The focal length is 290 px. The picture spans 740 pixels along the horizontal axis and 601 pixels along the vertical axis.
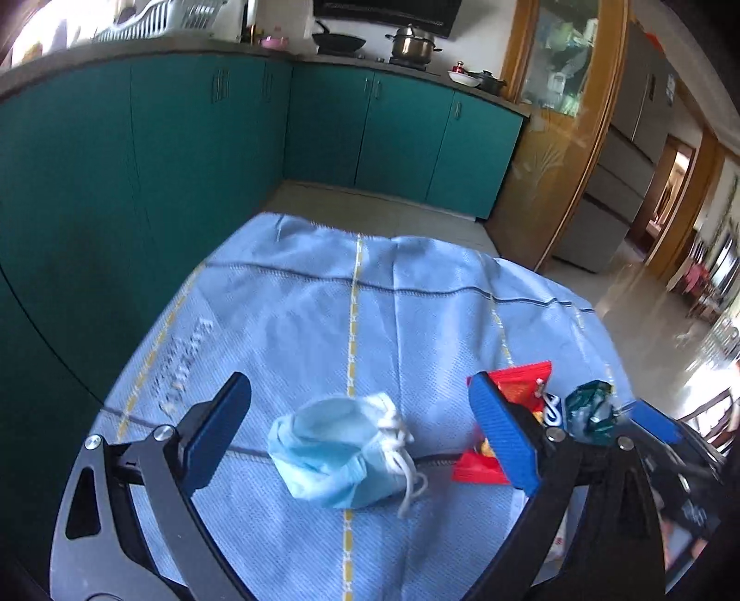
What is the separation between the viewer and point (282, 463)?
0.139m

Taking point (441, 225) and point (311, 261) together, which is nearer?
point (311, 261)

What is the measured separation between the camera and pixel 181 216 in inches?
25.98

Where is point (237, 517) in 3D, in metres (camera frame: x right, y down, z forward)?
(-0.069, 0.126, 0.116)

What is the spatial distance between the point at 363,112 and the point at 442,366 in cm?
145.3

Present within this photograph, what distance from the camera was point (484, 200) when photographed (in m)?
1.534

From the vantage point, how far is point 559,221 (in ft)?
3.060

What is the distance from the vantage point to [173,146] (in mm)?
519

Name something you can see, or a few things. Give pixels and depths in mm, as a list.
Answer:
- blue-and-white packet (553, 412): 174 mm
- dark green wrapper (590, 409): 157 mm
- red snack wrapper (523, 384): 169 mm
- table (370, 301): 262 mm
- crumpled light-blue face mask (333, 453): 132 mm

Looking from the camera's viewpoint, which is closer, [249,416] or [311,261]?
[249,416]

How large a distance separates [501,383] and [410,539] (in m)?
0.121

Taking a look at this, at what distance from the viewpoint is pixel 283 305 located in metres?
0.239

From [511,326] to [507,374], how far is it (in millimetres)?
110

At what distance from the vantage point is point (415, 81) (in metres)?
1.113

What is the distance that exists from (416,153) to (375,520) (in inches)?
62.59

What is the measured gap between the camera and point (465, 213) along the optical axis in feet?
5.294

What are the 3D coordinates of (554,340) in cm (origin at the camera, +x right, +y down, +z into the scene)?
(22.5, 5.0, 26.7)

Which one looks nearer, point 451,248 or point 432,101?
point 451,248
